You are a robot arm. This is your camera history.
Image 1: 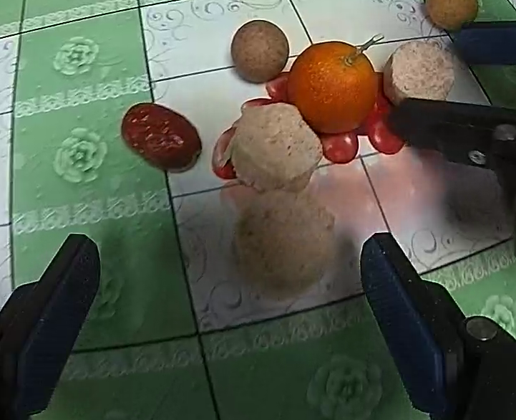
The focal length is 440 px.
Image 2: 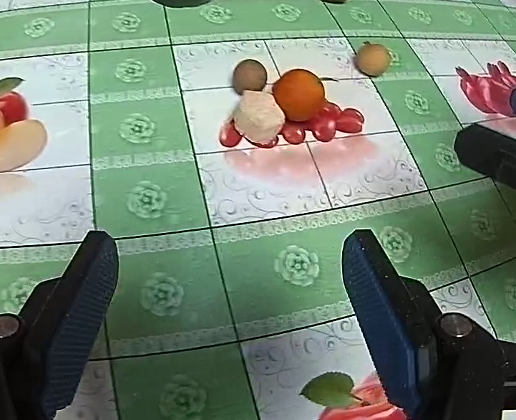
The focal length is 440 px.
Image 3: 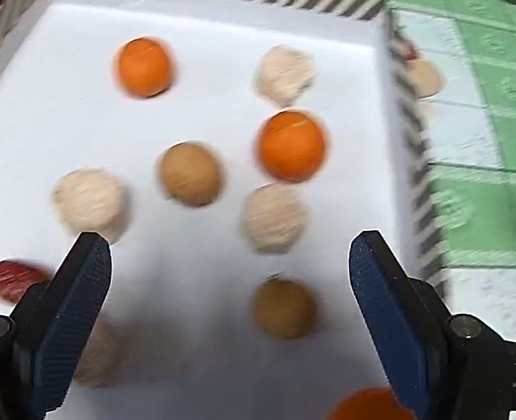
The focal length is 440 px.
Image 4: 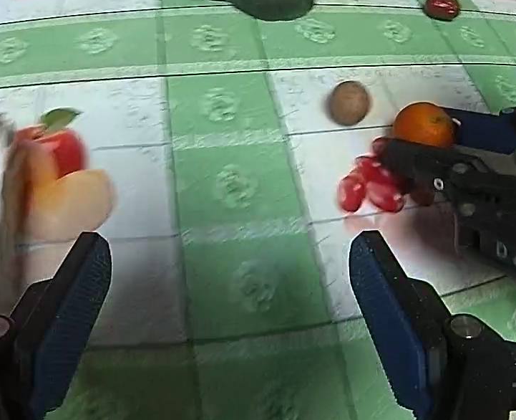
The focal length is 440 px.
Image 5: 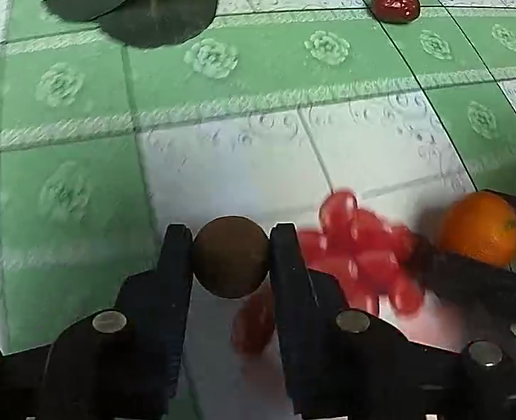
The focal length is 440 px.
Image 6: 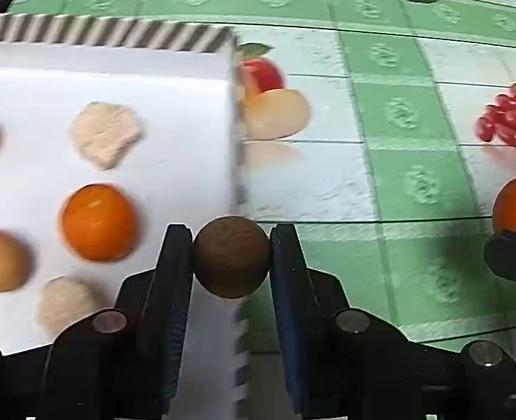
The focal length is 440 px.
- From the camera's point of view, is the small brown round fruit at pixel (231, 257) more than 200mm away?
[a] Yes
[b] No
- b
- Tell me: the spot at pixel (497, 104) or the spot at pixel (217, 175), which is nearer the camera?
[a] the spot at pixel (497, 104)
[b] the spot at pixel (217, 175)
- b
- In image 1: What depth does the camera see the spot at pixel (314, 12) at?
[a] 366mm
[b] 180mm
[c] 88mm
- b
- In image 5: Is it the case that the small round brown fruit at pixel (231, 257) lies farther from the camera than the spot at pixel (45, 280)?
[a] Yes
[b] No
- b
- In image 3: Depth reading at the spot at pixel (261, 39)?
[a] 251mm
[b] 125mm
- a
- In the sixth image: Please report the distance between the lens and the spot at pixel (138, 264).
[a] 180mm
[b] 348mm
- a
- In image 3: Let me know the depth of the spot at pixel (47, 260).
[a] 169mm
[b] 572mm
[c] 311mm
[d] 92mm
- a
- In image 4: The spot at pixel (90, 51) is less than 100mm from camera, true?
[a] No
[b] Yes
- a
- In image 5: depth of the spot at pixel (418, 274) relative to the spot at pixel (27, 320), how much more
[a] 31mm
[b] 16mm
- a
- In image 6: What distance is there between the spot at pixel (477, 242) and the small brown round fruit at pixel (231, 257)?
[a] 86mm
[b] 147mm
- b
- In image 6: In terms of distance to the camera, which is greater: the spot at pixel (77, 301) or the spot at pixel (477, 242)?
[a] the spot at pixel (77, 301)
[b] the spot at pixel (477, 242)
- b
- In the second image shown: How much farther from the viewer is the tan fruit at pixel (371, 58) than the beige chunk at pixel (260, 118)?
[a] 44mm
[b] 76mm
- a
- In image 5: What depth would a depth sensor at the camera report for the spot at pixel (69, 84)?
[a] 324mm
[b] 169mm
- b
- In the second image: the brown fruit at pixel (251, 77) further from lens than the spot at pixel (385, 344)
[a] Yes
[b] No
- a
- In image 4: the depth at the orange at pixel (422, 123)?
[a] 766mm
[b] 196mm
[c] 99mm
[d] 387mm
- b
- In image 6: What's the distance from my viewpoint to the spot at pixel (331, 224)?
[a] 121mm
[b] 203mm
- b
